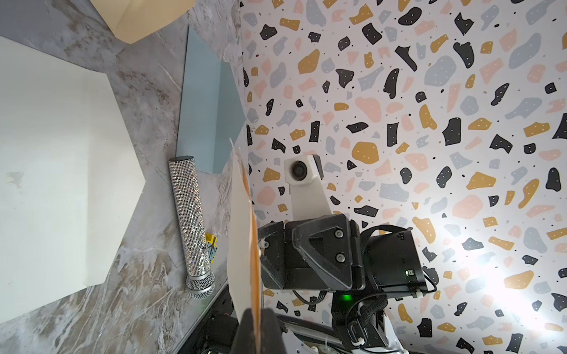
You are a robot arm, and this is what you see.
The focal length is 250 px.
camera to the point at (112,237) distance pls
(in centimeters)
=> 28.1 cm.
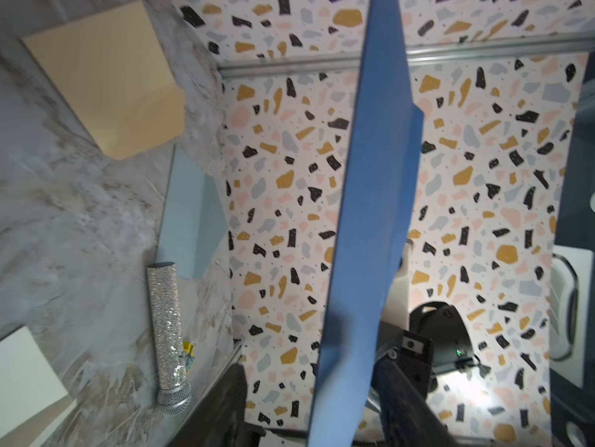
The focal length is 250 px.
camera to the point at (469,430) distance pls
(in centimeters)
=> 70.8 cm.
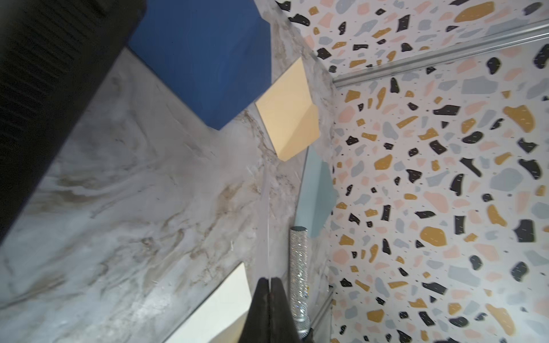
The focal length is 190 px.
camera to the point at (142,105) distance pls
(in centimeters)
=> 18.8 cm.
